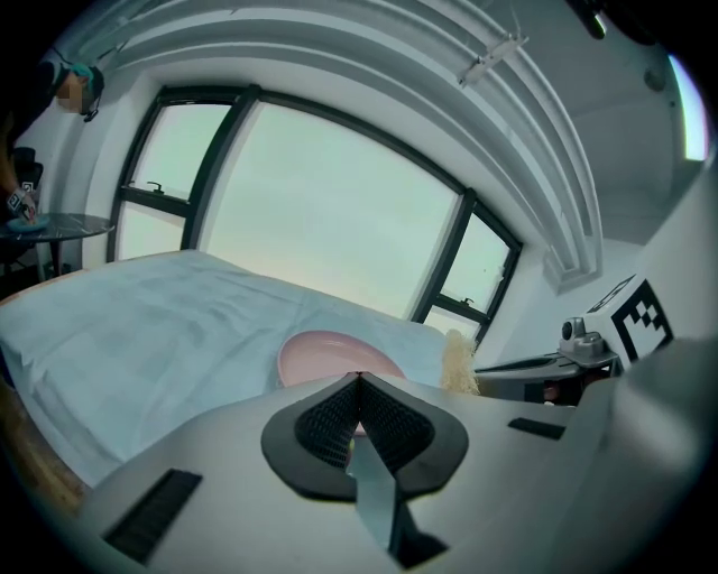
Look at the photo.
Which sits closer to the camera, the point at <310, 318> or the point at <444, 158>, in this frame? Answer in a sentence.
Answer:
Between the point at <310, 318> and the point at <444, 158>, the one closer to the camera is the point at <310, 318>.
Is the point at <434, 186> less than 2100 mm out from the lens? Write 1 for yes and 0 for no.
Answer:
1
Identify whichever of the point at <387, 396> and the point at <425, 240> lies farther from the camera. Answer in a sentence.
Answer:
From the camera's viewpoint, the farther of the point at <387, 396> and the point at <425, 240> is the point at <425, 240>.
What's the camera depth reading for the point at <366, 312> (mm)? A rough figure will do. Answer in a sentence.
Answer:
From the viewpoint of this photo, the point at <366, 312> is 771 mm away.
If I'm looking through this camera, how far away is the point at <350, 248> (mm)? A rough figure will do. Tell me briefly.
Answer:
The point at <350, 248> sits 1061 mm from the camera.
How long would a straight line from the point at <350, 248> to the point at <310, 318> be (mm)? A rough figure will do. Answer in a sentence.
Answer:
The point at <350, 248> and the point at <310, 318> are 681 mm apart.
